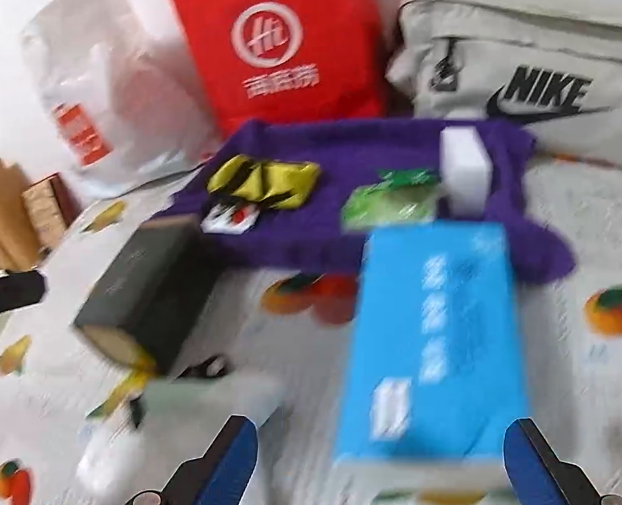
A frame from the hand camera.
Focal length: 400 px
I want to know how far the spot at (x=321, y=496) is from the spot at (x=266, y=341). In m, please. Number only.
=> 0.124
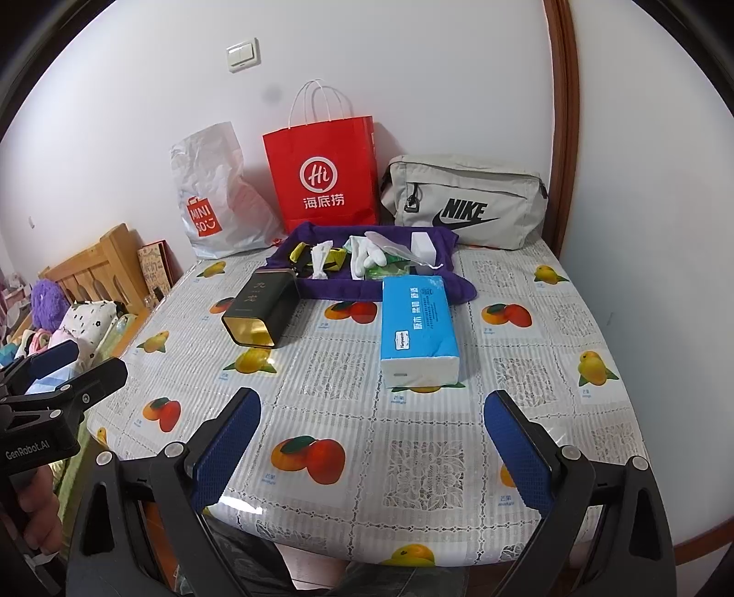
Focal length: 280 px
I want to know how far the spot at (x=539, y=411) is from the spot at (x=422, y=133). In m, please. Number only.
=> 0.638
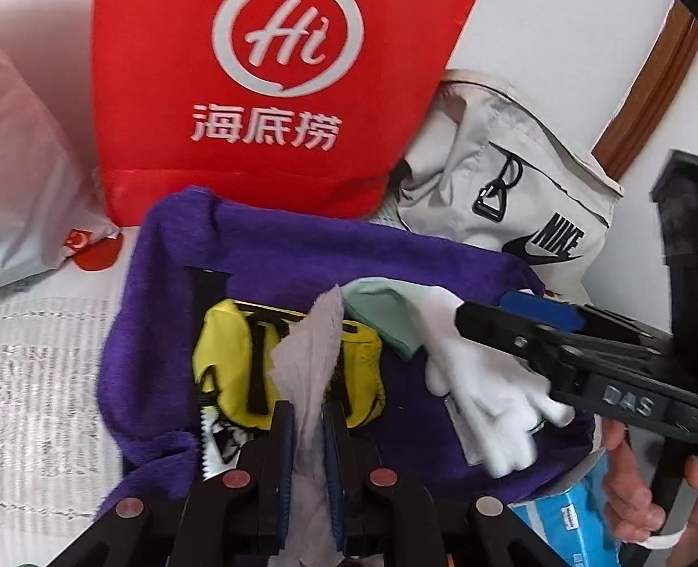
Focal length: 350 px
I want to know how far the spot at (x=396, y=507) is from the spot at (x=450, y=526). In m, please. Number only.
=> 0.015
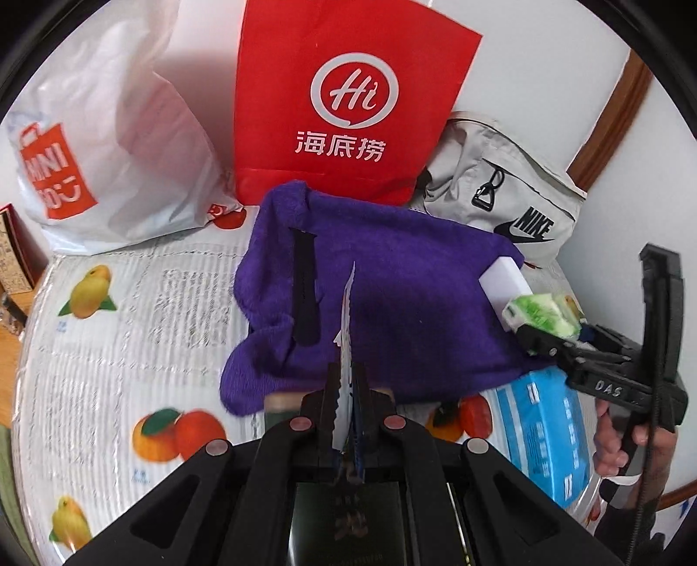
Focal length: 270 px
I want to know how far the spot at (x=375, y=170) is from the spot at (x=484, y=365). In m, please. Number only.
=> 0.249
